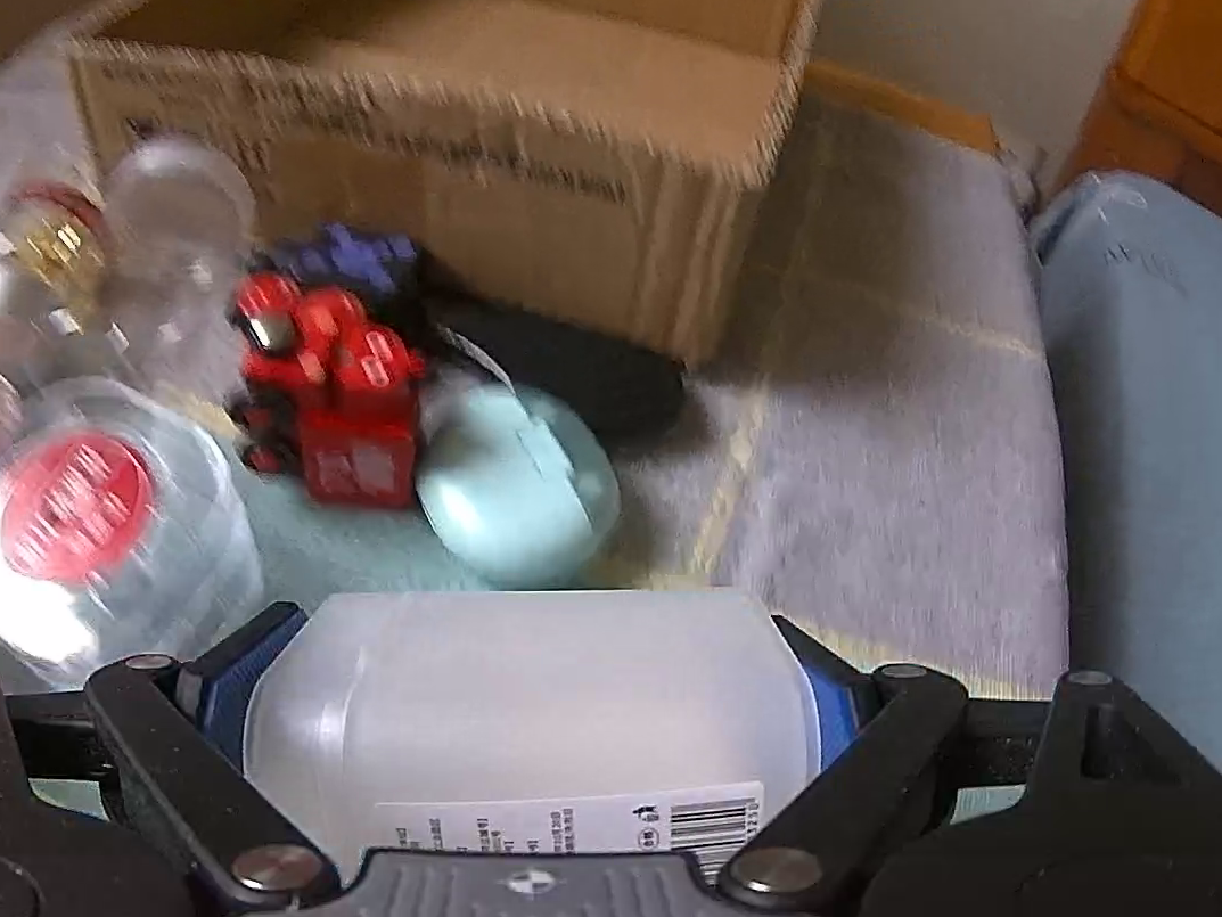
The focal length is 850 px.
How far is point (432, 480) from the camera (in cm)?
22.5
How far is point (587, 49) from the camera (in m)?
0.408
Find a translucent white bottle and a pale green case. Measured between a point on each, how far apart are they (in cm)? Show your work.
Translucent white bottle: pixel (531, 703), depth ≈ 10.5 cm
Pale green case: pixel (525, 486), depth ≈ 22.0 cm
Offset in the image plane ≈ 2.0 cm
Depth offset = 22.0 − 10.5 = 11.5 cm
Straight-line distance = √(offset in the image plane² + depth offset²) = √(2.0² + 11.5²) = 11.7 cm
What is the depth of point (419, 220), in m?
0.265
